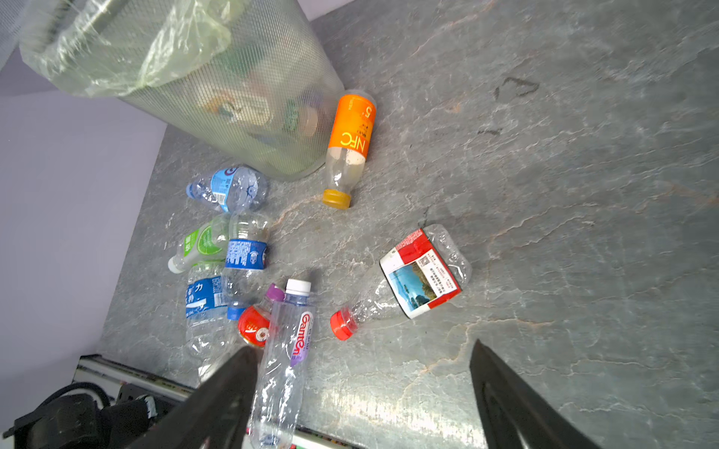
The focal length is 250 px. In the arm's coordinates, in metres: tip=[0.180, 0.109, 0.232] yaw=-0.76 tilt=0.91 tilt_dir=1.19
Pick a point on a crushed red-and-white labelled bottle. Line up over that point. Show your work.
Crushed red-and-white labelled bottle: at (423, 273)
Spot straight below the gripper: (445, 329)
Error right in the image ≈ -0.012 m
Error up in the image ≈ 0.055 m
Image right, in the arm's axes = (cos(yaw), sin(yaw)) = (cos(-0.76), sin(-0.76)) = (0.725, -0.689)
Image up, in the arm's axes = (-sin(yaw), cos(yaw)) = (0.689, 0.725)
Move = error right × image right + error up × image up = -0.012 × (0.725, -0.689) + 0.055 × (0.689, 0.725) = (0.029, 0.048) m
Target = tip + move = (0.180, 0.109) + (0.029, 0.048) = (0.209, 0.157) m
Length of the move = √(0.029² + 0.048²) = 0.056 m
Already lined up (within 0.02 m)? 0.056 ≥ 0.02, so no
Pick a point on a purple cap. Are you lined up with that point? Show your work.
Purple cap: at (275, 293)
Spot straight below the gripper: (445, 329)
Error right in the image ≈ -0.230 m
Error up in the image ≈ 0.043 m
Image right, in the arm's axes = (cos(yaw), sin(yaw)) = (cos(-0.76), sin(-0.76)) = (0.725, -0.689)
Image up, in the arm's axes = (-sin(yaw), cos(yaw)) = (0.689, 0.725)
Move = error right × image right + error up × image up = -0.230 × (0.725, -0.689) + 0.043 × (0.689, 0.725) = (-0.137, 0.190) m
Target = tip + move = (0.180, 0.109) + (-0.137, 0.190) = (0.043, 0.299) m
Length of the move = √((-0.137)² + 0.190²) = 0.234 m
Lined up (within 0.02 m)? 0.234 ≥ 0.02, so no
